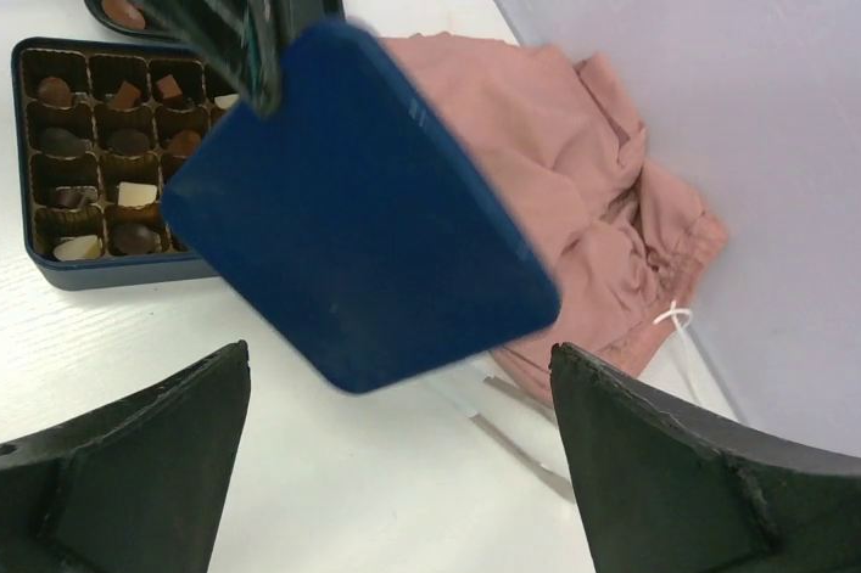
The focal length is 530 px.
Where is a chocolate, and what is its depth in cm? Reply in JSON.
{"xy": [132, 236], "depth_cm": 41.0}
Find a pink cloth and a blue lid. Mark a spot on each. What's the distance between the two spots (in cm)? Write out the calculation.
Pink cloth: pixel (620, 225), depth ≈ 61.1 cm
Blue lid: pixel (329, 200), depth ≈ 26.9 cm
Gap in the image plane ≈ 29.2 cm
Depth gap = 61.1 - 26.9 = 34.2 cm
Straight-line distance = √(gap in the image plane² + depth gap²) = √(29.2² + 34.2²) = 45.0 cm
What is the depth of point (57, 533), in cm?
6.6
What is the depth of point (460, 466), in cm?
48.6
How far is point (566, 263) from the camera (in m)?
0.560
